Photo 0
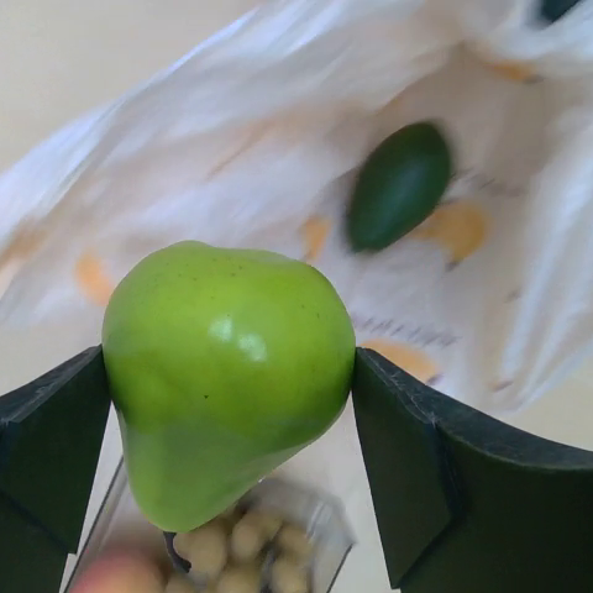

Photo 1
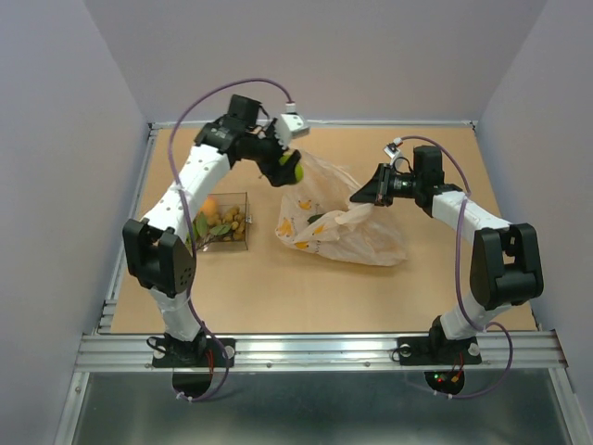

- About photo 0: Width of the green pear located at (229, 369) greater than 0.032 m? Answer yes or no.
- yes
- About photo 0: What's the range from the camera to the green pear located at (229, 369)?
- About 0.117 m.
